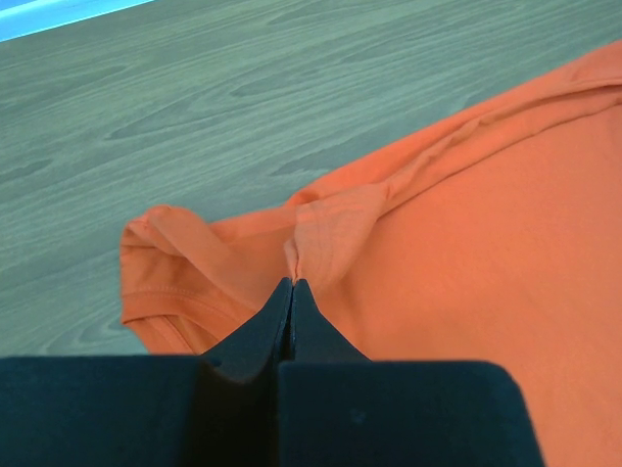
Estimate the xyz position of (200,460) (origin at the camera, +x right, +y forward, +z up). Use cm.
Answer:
(-1.0, 3.6, -2.1)

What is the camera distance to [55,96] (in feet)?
1.233

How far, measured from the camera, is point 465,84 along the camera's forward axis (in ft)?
1.292

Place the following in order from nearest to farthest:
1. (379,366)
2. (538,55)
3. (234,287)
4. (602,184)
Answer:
(379,366)
(234,287)
(602,184)
(538,55)

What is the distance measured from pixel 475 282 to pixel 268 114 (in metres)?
0.237

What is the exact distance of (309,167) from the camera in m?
0.361

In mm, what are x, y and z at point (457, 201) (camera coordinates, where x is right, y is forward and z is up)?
(127, 348, 28)

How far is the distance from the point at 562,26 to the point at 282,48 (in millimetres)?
297

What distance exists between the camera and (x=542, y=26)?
420 mm

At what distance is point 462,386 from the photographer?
3.2 cm

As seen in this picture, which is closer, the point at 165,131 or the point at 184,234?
the point at 184,234

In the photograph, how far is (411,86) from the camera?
391 mm

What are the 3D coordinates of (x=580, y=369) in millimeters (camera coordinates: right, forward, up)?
(213, 311, -107)

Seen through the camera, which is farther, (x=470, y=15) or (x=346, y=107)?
(x=470, y=15)

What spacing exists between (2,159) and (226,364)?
393 millimetres

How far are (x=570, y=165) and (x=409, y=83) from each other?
16.8 cm

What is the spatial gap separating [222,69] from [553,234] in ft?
1.121

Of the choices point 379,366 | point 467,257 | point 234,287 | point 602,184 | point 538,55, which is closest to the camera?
point 379,366

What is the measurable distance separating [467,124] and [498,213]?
8.4 centimetres

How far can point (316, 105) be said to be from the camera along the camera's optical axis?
38.1cm

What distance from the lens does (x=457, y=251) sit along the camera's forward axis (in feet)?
1.099

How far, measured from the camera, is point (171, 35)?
0.403 meters

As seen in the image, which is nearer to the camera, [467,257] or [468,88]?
[467,257]
